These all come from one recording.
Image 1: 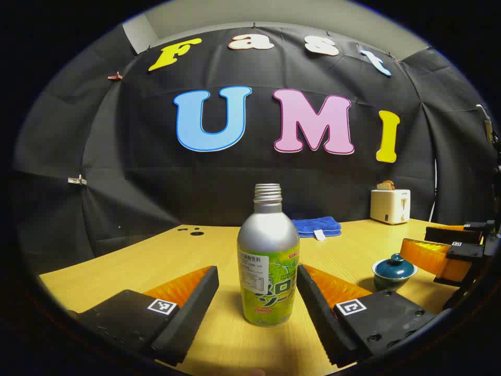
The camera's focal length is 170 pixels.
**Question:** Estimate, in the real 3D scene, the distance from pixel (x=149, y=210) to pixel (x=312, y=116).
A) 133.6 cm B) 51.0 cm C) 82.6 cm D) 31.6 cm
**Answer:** C

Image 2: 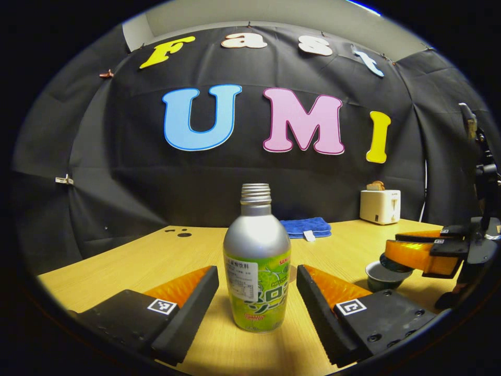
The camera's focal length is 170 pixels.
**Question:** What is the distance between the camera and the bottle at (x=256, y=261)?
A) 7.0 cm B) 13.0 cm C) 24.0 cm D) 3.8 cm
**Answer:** B

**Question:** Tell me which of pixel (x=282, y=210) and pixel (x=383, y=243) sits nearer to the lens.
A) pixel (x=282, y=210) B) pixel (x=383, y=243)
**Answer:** B

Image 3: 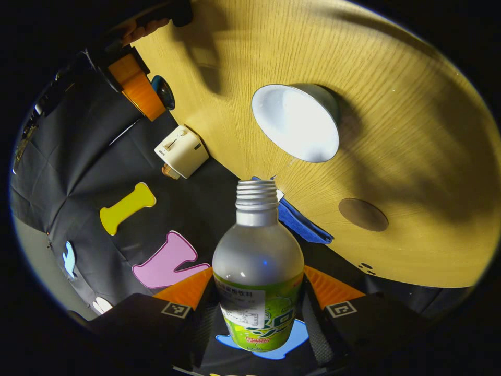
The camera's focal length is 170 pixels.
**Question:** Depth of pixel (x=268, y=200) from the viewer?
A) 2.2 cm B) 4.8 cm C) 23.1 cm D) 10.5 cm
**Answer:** D

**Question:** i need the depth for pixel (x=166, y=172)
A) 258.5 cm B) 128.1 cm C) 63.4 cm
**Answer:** C

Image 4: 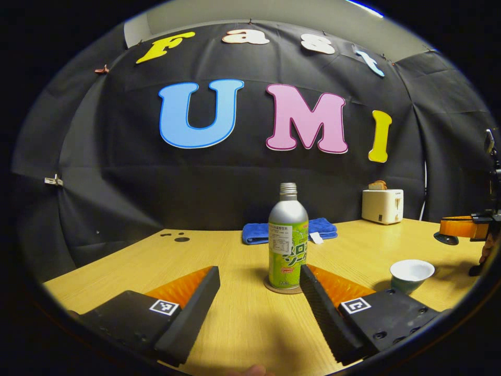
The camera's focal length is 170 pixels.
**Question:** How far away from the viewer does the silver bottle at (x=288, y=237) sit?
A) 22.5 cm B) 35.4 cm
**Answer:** A

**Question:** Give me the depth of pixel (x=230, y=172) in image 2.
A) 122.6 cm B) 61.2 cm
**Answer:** B

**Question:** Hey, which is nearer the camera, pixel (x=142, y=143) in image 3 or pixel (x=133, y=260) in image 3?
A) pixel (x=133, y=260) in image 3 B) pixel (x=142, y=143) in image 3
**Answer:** A

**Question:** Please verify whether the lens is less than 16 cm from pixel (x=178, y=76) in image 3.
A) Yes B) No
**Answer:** B

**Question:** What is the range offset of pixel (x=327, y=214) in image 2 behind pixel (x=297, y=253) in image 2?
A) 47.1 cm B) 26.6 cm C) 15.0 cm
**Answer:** B

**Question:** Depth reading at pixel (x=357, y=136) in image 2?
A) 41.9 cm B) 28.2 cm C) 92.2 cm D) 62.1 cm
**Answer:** D

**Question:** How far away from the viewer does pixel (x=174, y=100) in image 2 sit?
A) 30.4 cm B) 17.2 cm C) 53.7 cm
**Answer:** C

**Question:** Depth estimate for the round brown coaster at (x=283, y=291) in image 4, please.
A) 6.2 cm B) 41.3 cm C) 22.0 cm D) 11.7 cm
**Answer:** C

